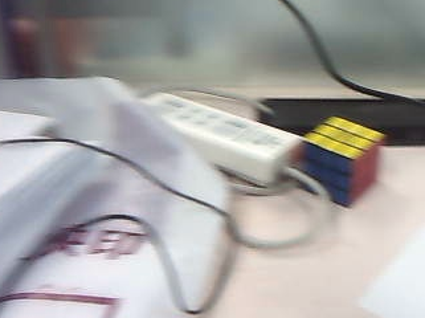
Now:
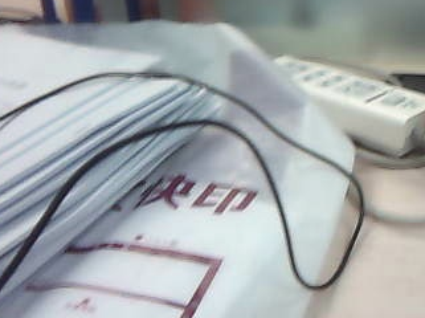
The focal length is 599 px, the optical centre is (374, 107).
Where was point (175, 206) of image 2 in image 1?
[74, 254]
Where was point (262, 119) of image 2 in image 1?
[145, 172]
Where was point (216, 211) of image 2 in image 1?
[110, 256]
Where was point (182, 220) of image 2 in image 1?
[81, 267]
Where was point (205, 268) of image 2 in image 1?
[105, 307]
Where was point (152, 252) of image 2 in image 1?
[60, 298]
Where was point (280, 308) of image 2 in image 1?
out of view
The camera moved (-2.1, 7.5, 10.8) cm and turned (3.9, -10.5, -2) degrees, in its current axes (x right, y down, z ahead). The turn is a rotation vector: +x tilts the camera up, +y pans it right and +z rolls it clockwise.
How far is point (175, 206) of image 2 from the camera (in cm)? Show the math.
In image 1: (74, 254)
Lens distortion: small
Without the rotation = (74, 254) rotated by (-3.9, 10.5, 2) degrees = (192, 278)
Shift in y = 278 - 206 = 72 px
Pixels from centre = 278 - 107 = 171 px
Depth = (focal length * move down - pixels from centre * move ahead) / shift = (599 * 7.5 - 171 * 10.8) / 72 = (4492.5 - 1846.8) / 72 = 2645.7 / 72 = 36.7 cm
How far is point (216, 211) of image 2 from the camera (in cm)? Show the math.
In image 1: (110, 256)
Lens distortion: small
Without the rotation = (110, 256) rotated by (-3.9, 10.5, 2) degrees = (224, 282)
Shift in y = 282 - 211 = 71 px
Pixels from centre = 282 - 107 = 175 px
Depth = (focal length * move down - pixels from centre * move ahead) / shift = (599 * 7.5 - 175 * 10.8) / 71 = (4492.5 - 1890) / 71 = 2602.5 / 71 = 36.7 cm
